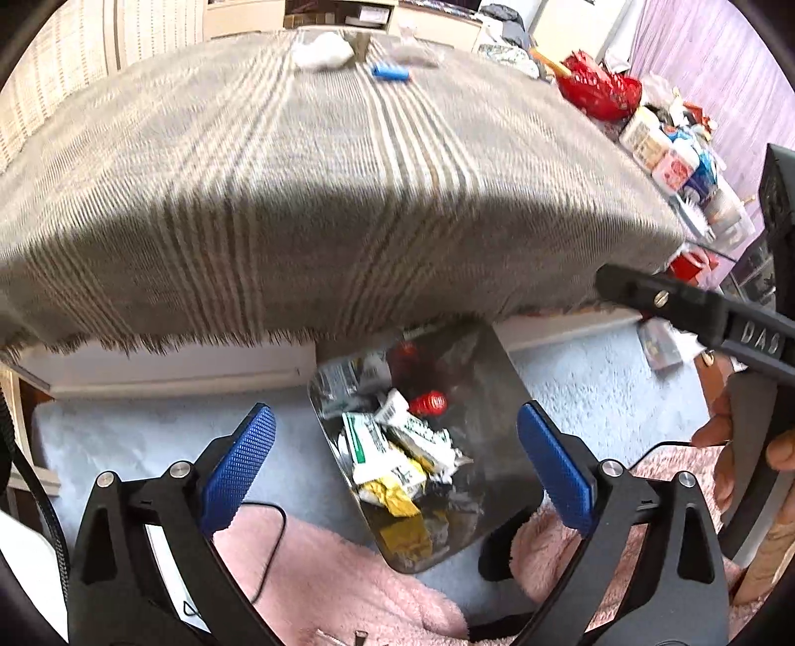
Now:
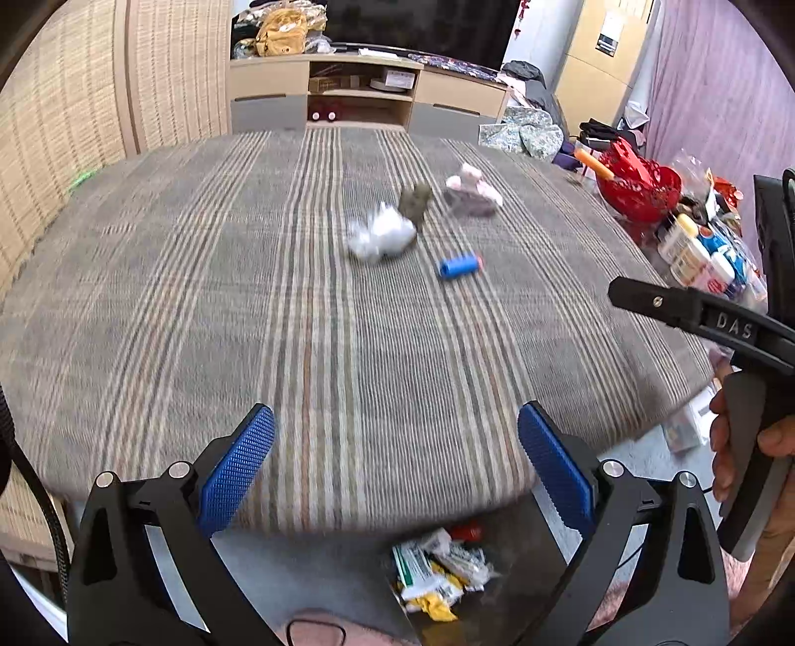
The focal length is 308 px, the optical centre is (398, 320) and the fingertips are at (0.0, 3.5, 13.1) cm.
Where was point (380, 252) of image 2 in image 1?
[320, 64]
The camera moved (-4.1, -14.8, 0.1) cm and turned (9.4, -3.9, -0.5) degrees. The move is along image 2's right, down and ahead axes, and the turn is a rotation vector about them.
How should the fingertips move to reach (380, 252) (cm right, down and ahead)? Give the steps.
In image 1: (320, 64)
Lens distortion: too large to triangulate
Estimated depth ≈ 24.4 cm
Right of the camera = (x - centre x) · depth / focal length = (380 - 398) · 24.4 / 308 = -1.4 cm
Down from the camera = (y - centre y) · depth / focal length = (252 - 320) · 24.4 / 308 = -5.4 cm
From the fingertips = (right, down, depth) - fingertips = (-1.4, -5.4, 24.4) - (0.0, 3.5, 13.1) = (-1.4, -8.9, 11.3) cm
If I closed now, would that point be between the fingertips? no
